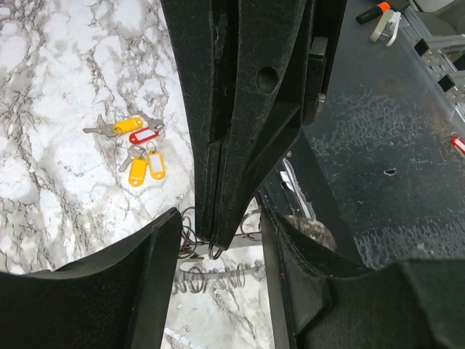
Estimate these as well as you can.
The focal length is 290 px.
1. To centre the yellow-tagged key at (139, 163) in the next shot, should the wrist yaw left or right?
left
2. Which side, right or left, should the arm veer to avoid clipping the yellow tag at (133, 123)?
right
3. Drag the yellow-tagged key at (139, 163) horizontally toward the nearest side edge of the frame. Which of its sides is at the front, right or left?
left
